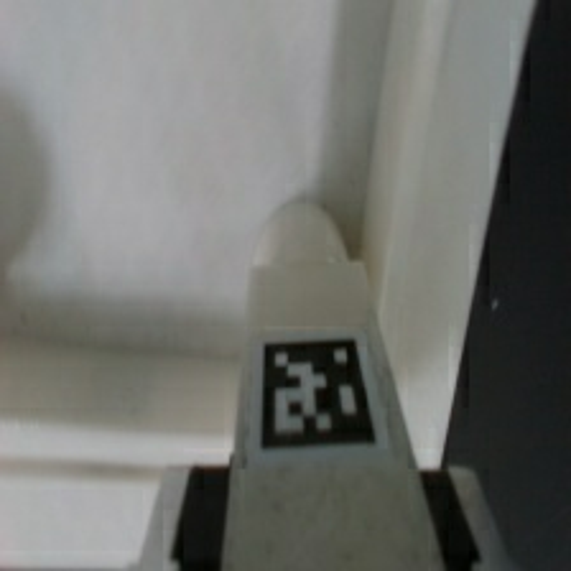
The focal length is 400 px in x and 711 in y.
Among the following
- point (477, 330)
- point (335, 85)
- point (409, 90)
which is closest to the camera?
point (409, 90)

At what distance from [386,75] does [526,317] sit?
0.261 ft

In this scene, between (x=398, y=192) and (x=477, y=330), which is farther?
(x=477, y=330)

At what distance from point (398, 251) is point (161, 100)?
73 mm

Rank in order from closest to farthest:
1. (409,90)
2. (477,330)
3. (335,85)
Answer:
(409,90) < (335,85) < (477,330)

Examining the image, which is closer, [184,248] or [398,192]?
[398,192]

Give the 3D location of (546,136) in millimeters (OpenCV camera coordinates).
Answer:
(86, -27, 136)

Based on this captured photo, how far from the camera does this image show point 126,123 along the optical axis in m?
0.121

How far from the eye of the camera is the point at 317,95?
123mm

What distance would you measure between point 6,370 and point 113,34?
6.6 cm

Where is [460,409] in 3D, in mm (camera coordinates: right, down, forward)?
(67, 28, 159)

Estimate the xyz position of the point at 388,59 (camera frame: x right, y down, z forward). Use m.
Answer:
(0.029, -0.037, 0.119)

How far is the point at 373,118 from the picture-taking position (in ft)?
0.415

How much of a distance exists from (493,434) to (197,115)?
13.4 cm

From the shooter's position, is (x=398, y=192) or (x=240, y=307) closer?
(x=398, y=192)

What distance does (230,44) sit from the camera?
11.8 centimetres

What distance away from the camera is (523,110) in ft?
0.435

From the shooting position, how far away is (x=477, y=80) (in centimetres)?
10.1

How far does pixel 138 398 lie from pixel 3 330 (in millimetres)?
50

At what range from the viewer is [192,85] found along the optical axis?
0.393 ft

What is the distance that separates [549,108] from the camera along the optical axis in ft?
0.437

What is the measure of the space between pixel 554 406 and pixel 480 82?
4.06 inches

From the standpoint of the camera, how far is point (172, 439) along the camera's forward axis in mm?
118
